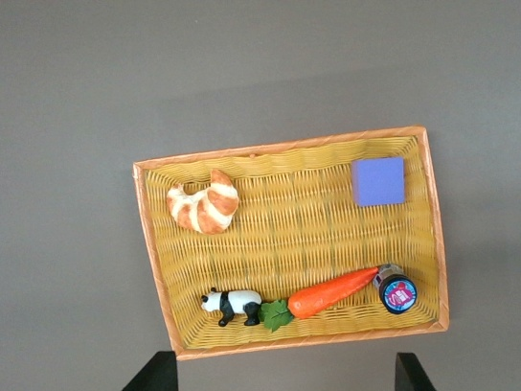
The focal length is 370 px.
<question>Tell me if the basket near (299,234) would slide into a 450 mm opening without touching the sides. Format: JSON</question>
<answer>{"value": true}</answer>
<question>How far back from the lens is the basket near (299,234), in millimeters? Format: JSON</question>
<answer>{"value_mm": 561}</answer>
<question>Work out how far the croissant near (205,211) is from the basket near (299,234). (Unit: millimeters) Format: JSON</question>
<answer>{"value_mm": 141}</answer>
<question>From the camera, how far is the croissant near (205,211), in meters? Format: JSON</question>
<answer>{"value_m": 0.511}</answer>
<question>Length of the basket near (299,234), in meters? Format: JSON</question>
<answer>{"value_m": 0.396}</answer>
